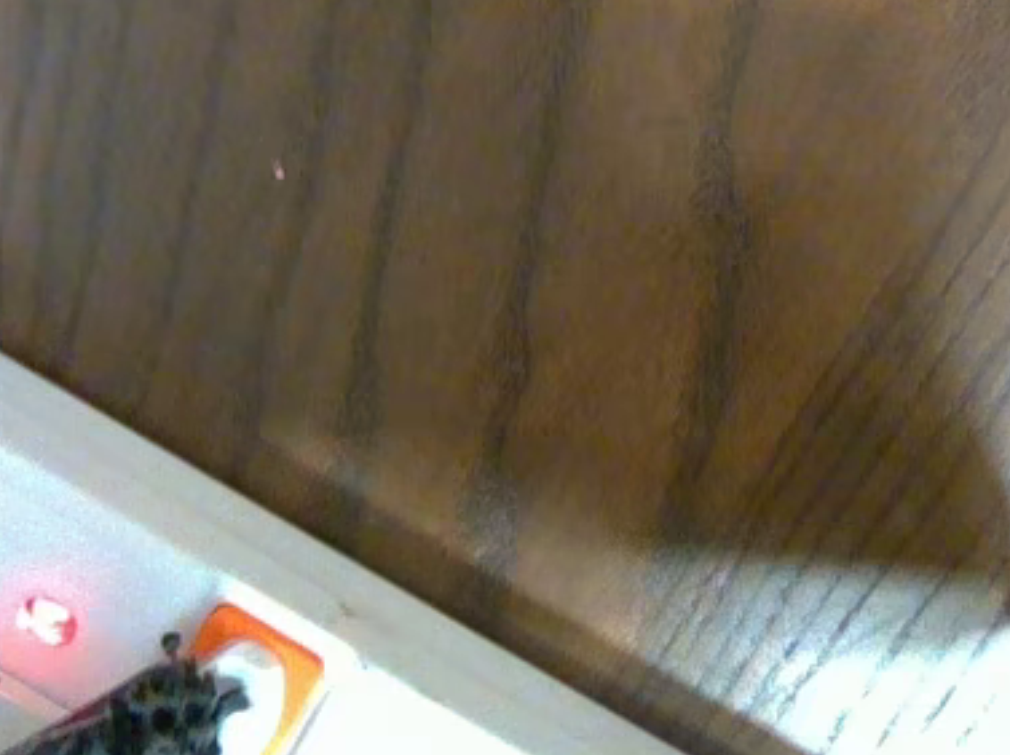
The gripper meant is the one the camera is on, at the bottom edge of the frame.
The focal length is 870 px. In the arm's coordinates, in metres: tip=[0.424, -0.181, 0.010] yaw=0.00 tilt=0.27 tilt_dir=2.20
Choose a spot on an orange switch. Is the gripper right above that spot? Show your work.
Orange switch: at (242, 646)
Where the gripper would land: (619, 634)
Offset right in the image ~ -0.041 m
Offset up in the image ~ 0.005 m
Image right, in the arm's axes = (cos(yaw), sin(yaw)) = (cos(0.00), sin(0.00)) = (1.000, 0.000)
Image up, in the arm's axes = (-sin(yaw), cos(yaw)) = (0.000, 1.000)
Move = offset right * image right + offset up * image up = -0.041 * (1.000, 0.000) + 0.005 * (0.000, 1.000) = (-0.041, 0.005) m
Target = tip + move = (0.424, -0.181) + (-0.041, 0.005) = (0.383, -0.176) m
Length of the move = sqrt((-0.041)**2 + 0.005**2) = 0.041 m
Lined up (within 0.02 m)? 0.041 >= 0.02, so no
